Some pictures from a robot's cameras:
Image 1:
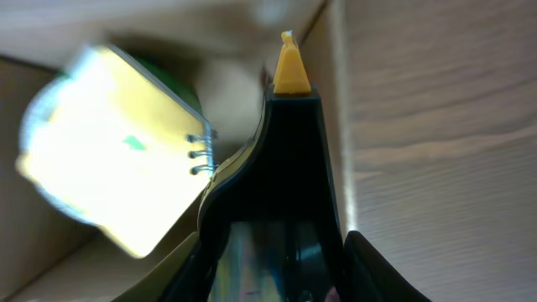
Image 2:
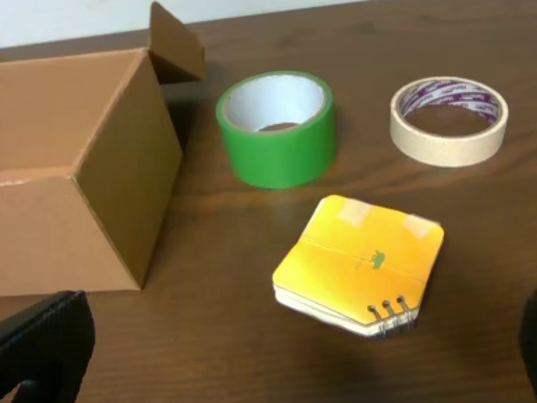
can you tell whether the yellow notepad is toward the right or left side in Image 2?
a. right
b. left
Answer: a
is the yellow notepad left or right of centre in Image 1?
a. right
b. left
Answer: b
